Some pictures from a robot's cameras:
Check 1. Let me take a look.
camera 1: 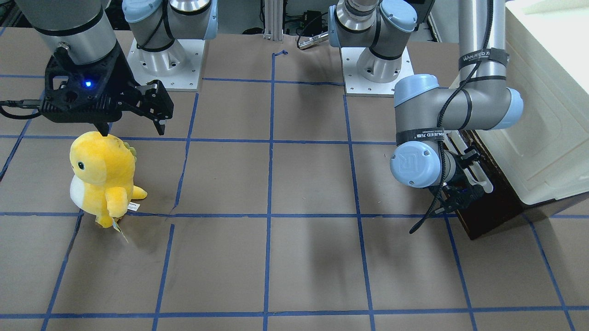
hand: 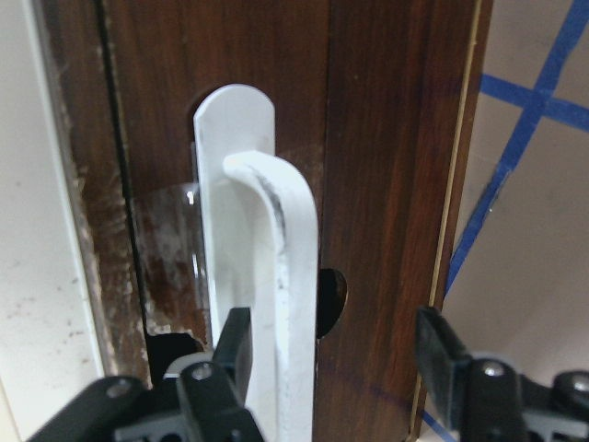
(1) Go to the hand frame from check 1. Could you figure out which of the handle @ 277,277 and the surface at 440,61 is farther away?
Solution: surface at 440,61
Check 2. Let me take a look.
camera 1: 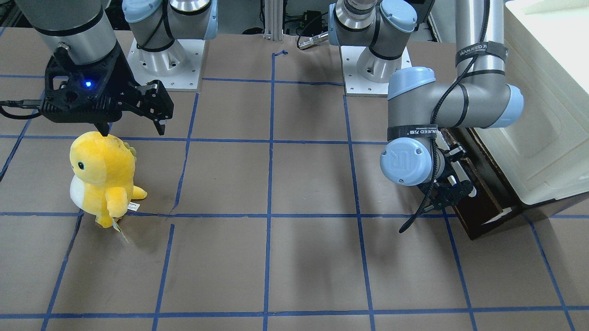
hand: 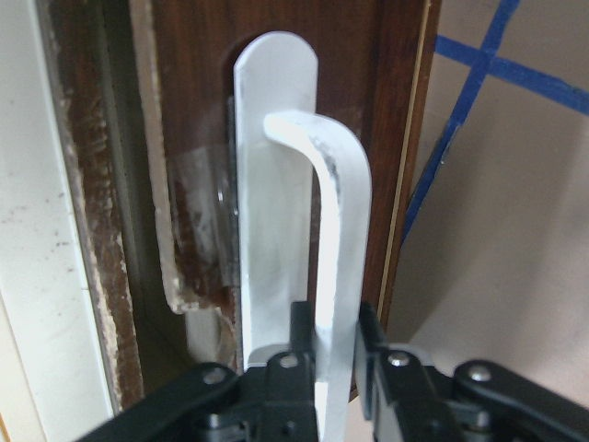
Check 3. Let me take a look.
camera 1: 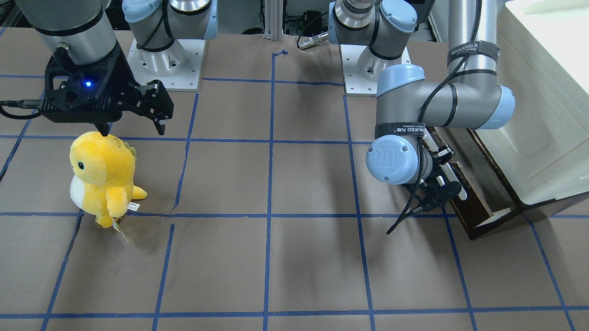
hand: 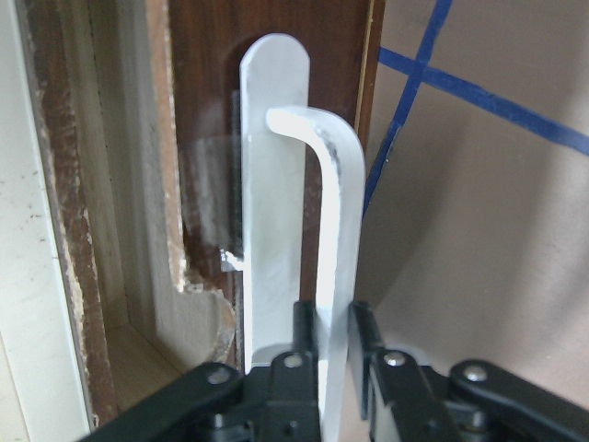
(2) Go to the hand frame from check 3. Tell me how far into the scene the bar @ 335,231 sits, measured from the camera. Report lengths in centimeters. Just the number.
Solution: 12.8
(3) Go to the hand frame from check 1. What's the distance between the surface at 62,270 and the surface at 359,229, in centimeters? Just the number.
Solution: 12.5
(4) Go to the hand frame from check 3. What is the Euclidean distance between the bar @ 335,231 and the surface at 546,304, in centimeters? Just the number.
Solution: 18.5
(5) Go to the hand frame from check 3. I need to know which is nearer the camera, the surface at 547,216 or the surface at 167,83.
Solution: surface at 167,83
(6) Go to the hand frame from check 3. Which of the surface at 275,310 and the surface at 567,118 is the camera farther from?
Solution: surface at 567,118
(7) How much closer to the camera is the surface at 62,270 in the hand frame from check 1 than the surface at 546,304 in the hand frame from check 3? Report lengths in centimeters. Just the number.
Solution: 12.4
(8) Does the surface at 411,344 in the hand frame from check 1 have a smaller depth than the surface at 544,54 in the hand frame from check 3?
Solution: No
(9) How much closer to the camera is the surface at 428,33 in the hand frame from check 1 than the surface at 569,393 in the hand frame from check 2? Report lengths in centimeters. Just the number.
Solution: 5.8
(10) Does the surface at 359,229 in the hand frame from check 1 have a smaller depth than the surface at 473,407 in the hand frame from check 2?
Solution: No
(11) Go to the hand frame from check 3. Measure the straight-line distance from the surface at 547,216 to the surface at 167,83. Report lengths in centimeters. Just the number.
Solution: 21.4
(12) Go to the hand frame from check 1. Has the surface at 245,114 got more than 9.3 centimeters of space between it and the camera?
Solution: Yes
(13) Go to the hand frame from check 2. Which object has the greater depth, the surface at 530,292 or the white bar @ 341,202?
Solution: surface at 530,292
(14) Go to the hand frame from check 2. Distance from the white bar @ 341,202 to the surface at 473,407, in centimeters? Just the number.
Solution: 5.8
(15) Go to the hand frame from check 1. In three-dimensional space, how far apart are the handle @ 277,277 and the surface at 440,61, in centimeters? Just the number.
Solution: 14.0
